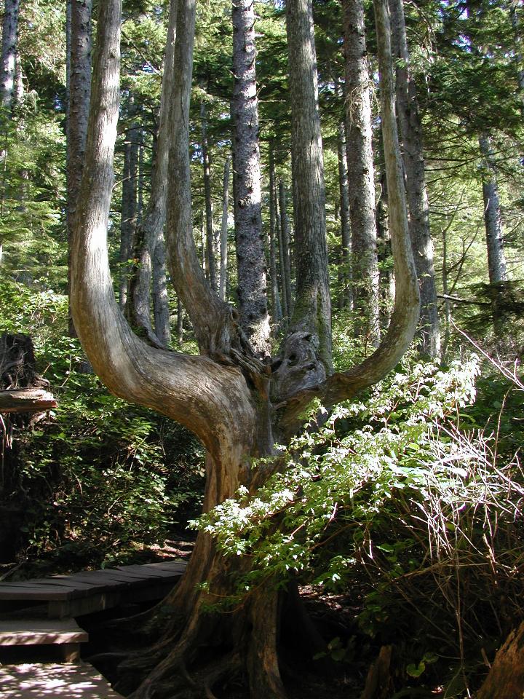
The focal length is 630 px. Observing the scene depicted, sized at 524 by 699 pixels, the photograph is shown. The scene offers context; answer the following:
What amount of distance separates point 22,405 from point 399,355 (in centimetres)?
349

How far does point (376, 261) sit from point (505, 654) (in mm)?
7084

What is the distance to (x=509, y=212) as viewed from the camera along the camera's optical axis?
26188 millimetres

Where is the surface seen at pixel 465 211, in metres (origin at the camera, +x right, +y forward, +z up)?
(8.31, 25.75, 5.64)

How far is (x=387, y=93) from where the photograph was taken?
19.8 feet

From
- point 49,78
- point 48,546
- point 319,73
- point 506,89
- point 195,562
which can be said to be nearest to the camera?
point 195,562

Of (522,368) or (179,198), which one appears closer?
(179,198)

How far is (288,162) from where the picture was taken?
24.7m

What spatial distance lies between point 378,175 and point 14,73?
13.6 m

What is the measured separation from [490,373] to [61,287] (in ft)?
49.1

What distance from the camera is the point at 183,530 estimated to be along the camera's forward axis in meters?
9.86

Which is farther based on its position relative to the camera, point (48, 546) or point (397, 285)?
point (48, 546)

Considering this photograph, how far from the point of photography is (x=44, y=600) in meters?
6.21

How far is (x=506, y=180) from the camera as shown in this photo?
17000 mm

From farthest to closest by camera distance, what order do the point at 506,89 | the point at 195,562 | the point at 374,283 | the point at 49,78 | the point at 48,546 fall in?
the point at 49,78 > the point at 506,89 > the point at 374,283 > the point at 48,546 > the point at 195,562

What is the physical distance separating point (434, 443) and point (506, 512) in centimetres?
61

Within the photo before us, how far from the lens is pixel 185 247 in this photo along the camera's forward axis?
238 inches

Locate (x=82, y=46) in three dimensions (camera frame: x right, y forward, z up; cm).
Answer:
(-304, 1070, 514)

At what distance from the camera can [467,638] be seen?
4.44 m

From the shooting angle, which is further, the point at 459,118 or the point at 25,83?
the point at 25,83

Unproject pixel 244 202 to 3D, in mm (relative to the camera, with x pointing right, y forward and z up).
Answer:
(-292, 10312, 2412)

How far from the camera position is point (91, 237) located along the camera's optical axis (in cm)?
445

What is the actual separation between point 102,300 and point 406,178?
40.5 feet
